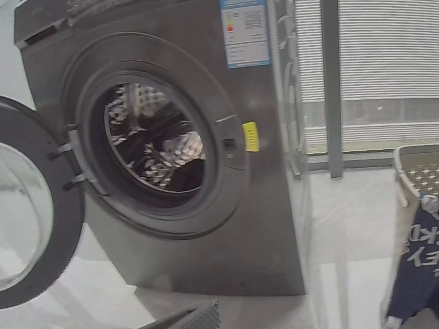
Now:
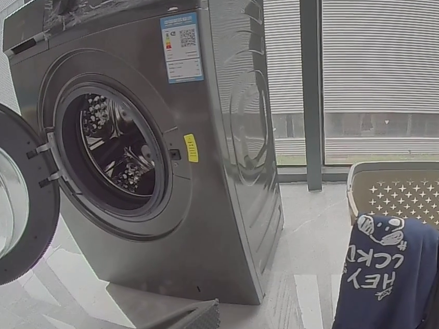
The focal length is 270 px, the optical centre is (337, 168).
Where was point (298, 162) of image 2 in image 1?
[319, 151]
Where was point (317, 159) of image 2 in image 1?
[337, 147]
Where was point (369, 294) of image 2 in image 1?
[428, 271]
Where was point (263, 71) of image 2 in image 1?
[297, 58]
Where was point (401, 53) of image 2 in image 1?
[415, 39]
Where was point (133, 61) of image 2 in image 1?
[184, 44]
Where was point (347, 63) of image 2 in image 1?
[363, 50]
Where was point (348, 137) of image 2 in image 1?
[364, 124]
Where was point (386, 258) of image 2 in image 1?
out of view
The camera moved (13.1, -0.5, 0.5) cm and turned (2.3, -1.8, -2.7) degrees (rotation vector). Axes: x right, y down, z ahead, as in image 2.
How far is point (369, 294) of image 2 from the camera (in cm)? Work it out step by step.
Match in image 1: (428, 271)
Lens distortion: too large to triangulate
Estimated depth ≈ 49.9 cm
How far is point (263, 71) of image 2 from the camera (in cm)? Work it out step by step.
Match in image 1: (297, 58)
Lens distortion: too large to triangulate
Estimated depth ≈ 71.1 cm
